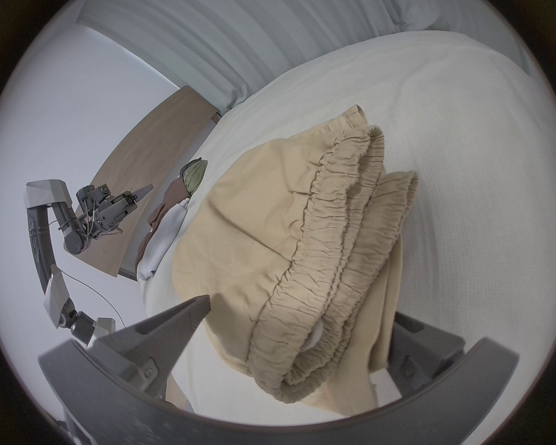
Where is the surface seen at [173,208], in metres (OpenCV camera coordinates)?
(-0.331, -0.047, 0.420)

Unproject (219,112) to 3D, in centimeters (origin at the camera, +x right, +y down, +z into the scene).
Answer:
(-53.5, -100.7, 113.2)

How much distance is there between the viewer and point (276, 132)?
26.4cm

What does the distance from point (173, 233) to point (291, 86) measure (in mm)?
631

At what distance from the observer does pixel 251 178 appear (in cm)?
16.1

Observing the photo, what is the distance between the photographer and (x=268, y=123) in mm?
327

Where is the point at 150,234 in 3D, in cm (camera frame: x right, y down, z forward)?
(-46.0, 4.1, 44.4)

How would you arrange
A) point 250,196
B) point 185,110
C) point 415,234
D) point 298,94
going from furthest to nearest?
point 185,110, point 298,94, point 250,196, point 415,234

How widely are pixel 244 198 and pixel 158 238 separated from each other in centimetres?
41.9

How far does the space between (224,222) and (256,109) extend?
1.912 ft

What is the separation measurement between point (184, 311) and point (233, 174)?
0.172m

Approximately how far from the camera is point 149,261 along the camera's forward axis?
14.30 inches

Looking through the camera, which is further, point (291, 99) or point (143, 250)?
point (143, 250)

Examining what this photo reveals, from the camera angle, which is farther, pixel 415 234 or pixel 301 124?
pixel 301 124

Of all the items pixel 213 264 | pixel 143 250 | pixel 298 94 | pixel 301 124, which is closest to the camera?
pixel 213 264

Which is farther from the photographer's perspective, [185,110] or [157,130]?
[185,110]

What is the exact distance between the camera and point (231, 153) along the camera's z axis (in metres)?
0.379

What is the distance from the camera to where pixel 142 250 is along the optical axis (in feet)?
1.410

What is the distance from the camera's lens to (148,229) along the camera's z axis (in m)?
0.742

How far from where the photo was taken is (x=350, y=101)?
17.3 cm

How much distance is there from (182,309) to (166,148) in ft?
3.925

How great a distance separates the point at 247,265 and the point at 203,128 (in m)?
1.388

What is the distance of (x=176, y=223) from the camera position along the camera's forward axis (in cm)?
39.2
